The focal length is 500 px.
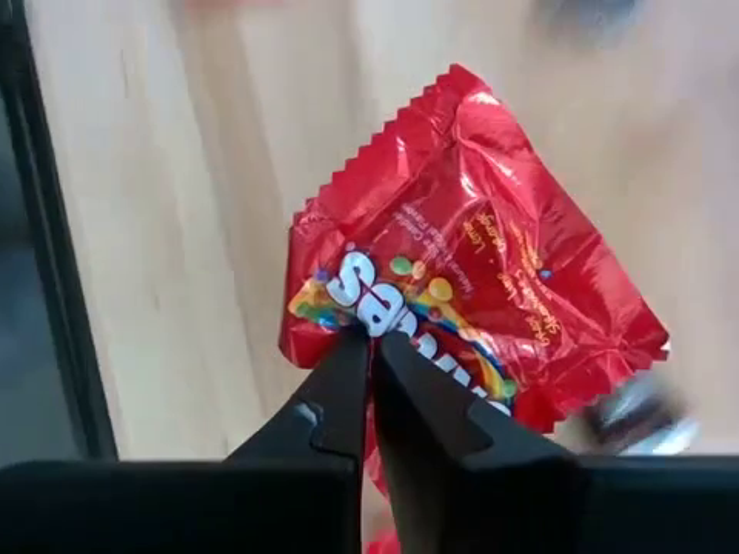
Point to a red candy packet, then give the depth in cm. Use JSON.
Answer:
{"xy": [479, 254], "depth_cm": 10.6}

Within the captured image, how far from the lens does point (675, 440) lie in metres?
0.16

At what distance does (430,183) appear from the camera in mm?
105

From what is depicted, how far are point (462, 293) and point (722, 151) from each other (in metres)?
0.11

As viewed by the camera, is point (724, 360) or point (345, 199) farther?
point (724, 360)

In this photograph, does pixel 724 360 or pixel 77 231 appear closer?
pixel 724 360

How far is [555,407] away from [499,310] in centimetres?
2.4

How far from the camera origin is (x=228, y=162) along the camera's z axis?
7.53 inches

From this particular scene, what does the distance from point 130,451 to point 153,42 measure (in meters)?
0.17

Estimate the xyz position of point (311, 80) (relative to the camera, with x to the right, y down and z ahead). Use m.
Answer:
(-0.022, -0.072, 0.184)

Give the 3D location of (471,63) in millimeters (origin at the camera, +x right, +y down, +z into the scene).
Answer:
(35, -73, 173)

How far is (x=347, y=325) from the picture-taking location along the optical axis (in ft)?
0.35

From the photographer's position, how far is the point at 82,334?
0.21 metres

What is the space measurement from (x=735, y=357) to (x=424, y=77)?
134mm

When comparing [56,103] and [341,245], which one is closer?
[341,245]

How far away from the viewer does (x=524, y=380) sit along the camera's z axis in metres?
0.11

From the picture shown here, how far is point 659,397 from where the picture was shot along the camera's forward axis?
0.544ft

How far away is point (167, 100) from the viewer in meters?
0.20
